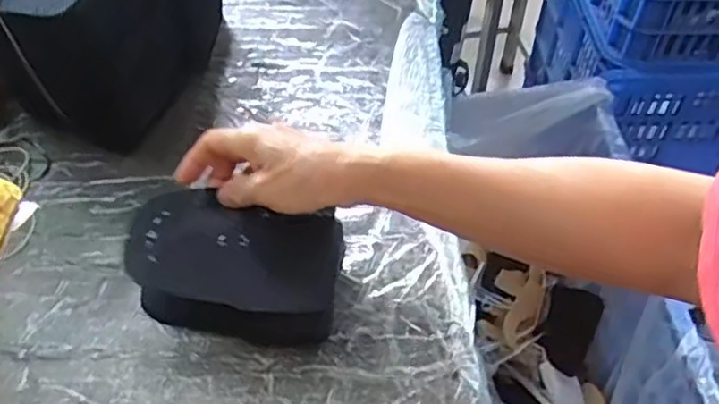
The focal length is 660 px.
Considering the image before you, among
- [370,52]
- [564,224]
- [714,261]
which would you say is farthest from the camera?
[370,52]

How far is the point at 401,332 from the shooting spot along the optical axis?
466 mm

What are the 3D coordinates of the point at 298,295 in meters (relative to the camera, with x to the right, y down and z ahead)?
(-0.041, 0.063, 0.446)

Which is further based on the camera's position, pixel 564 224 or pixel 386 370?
pixel 386 370

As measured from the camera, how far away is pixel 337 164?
0.417 meters

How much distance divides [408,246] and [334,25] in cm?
28.8

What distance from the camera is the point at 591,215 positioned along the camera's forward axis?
0.373 metres

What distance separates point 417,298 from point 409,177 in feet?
0.372

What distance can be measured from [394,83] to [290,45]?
12.5cm

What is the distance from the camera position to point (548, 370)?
0.878 metres

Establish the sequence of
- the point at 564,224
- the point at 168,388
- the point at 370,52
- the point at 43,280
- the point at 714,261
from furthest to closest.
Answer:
the point at 370,52 > the point at 43,280 > the point at 168,388 > the point at 564,224 > the point at 714,261

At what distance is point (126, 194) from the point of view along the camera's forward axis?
21.86 inches

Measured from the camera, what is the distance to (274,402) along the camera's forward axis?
440 mm

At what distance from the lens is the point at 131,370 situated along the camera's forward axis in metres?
0.458

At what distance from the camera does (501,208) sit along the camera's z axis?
1.279 feet

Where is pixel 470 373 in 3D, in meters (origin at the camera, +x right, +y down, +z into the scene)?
(0.075, 0.116, 0.445)

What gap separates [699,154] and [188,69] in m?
0.830

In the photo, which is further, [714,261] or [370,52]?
[370,52]

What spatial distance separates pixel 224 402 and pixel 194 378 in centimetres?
2.9

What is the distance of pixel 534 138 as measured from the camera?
0.887 metres

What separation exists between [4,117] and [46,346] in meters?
0.250

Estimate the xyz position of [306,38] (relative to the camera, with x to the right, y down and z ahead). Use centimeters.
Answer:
(-5.5, -16.9, 68.1)

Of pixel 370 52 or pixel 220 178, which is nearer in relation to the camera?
pixel 220 178
